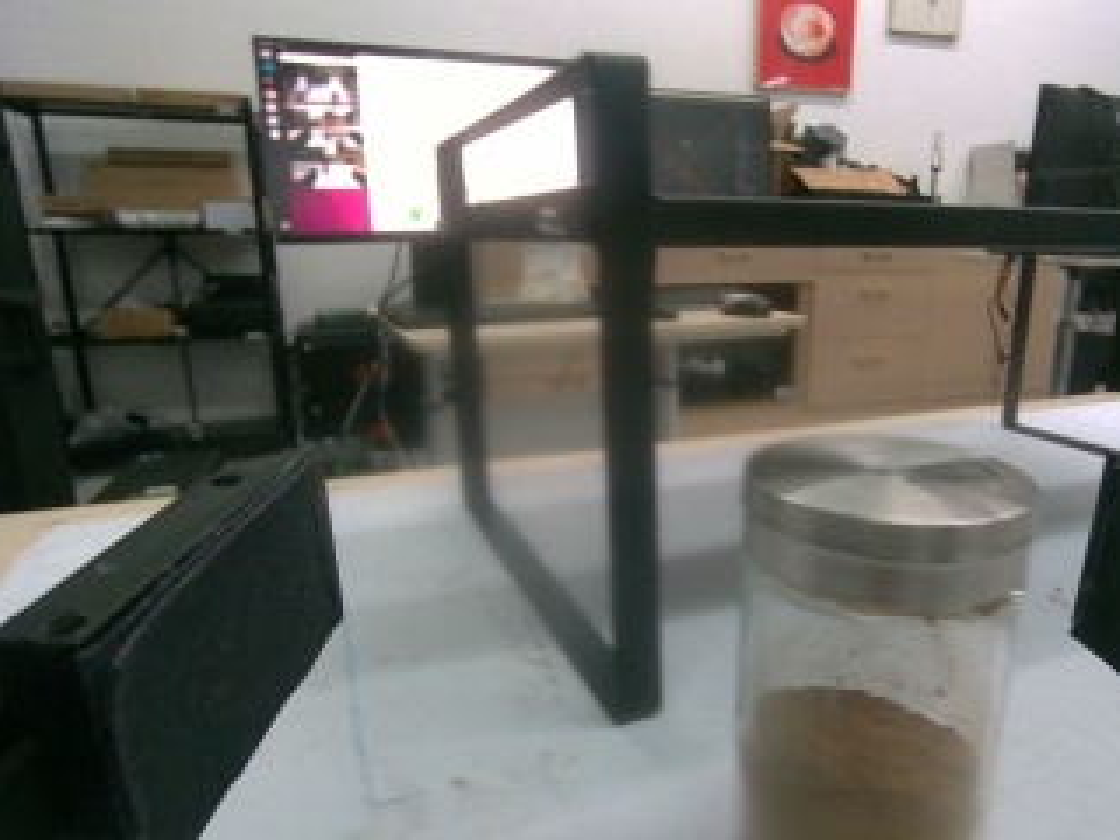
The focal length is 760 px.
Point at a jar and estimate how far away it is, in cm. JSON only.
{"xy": [883, 638], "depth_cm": 11.7}
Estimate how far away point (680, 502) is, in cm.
42.4
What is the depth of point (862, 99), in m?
3.238
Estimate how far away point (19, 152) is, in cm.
250.1
